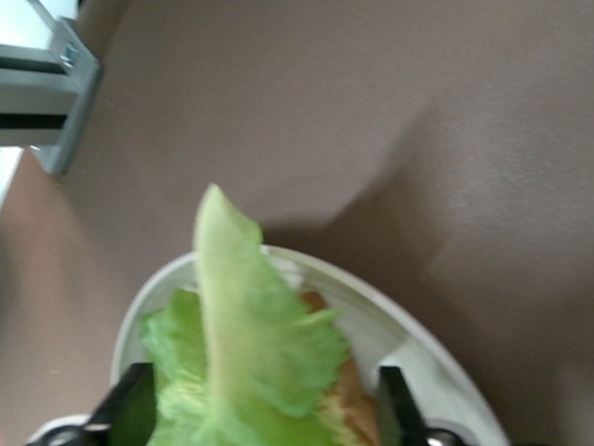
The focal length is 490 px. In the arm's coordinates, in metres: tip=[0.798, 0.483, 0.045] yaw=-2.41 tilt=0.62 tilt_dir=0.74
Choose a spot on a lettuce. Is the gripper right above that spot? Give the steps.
Lettuce: at (246, 439)
Where the gripper would land: (271, 384)
Error right in the picture ≈ -0.007 m
Error up in the picture ≈ -0.019 m
Picture right, in the arm's axes = (cos(yaw), sin(yaw)) = (cos(-2.41), sin(-2.41)) = (-0.744, -0.668)
Picture up, in the arm's axes = (-sin(yaw), cos(yaw)) = (0.668, -0.744)
Move = error right · picture right + error up · picture up = -0.007 · (-0.744, -0.668) + (-0.019) · (0.668, -0.744) = (-0.007, 0.019) m
New position = tip + move = (0.798, 0.483) + (-0.007, 0.019) = (0.791, 0.502) m
Distance to move = √((-0.007)² + 0.019²) = 0.02025 m
Lined up (within 0.02 m)? 0.02025 ≥ 0.02, so no
